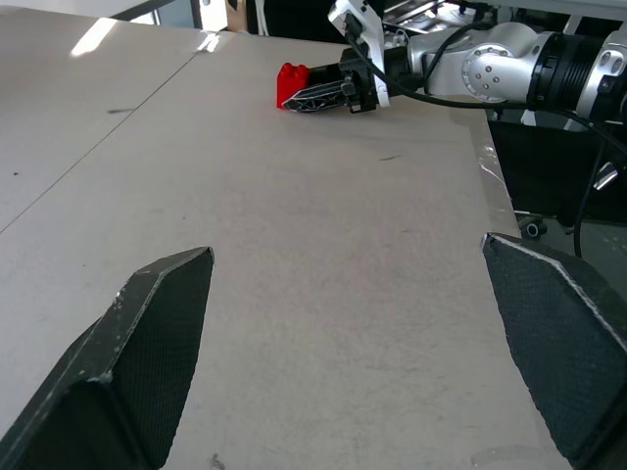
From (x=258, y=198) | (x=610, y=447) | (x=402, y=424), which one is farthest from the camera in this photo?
(x=258, y=198)

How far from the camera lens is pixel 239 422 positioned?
19.1 cm

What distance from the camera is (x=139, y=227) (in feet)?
0.933

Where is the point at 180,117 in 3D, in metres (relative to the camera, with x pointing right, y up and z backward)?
(-0.138, 0.123, -0.403)

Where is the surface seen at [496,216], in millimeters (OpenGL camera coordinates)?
(147, 15, -311)

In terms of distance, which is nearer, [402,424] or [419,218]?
[402,424]

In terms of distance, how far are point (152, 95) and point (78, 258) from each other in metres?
0.254

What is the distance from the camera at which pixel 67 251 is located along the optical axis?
0.265 metres

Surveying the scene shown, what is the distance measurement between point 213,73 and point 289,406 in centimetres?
42.4

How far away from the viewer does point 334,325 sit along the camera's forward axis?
233mm

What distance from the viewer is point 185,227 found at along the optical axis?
0.286m

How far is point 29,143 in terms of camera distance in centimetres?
35.8

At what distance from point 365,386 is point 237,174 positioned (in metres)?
0.209

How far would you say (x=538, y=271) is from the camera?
0.077m

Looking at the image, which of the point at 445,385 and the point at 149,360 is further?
the point at 445,385

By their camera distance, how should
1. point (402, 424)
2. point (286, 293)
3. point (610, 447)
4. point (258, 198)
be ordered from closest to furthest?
point (610, 447), point (402, 424), point (286, 293), point (258, 198)

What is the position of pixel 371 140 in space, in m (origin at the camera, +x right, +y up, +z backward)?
(0.058, 0.095, -0.387)

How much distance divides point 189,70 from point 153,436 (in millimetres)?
503

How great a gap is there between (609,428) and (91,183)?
35.5 centimetres

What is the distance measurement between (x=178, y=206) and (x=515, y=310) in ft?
0.875

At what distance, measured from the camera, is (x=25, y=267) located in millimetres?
253

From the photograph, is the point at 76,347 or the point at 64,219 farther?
the point at 64,219

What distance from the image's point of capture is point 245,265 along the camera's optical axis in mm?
263
